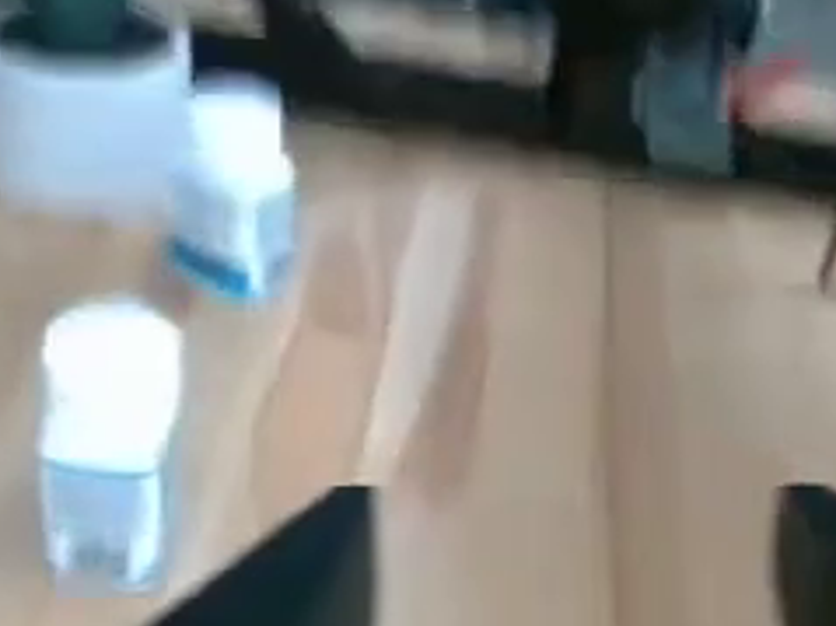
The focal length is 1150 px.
<question>i need the depth for the small white bottle at pixel (110, 340)
1) 0.498 meters
2) 0.344 meters</question>
<answer>2</answer>
<question>The small white bottle at pixel (110, 340) — how wide is it in reality?
1) 0.279 meters
2) 0.072 meters
3) 0.142 meters
4) 0.036 meters</question>
<answer>4</answer>
<question>Looking at this picture, how long is the small white bottle at pixel (110, 340)?
1) 0.155 meters
2) 0.097 meters</question>
<answer>2</answer>
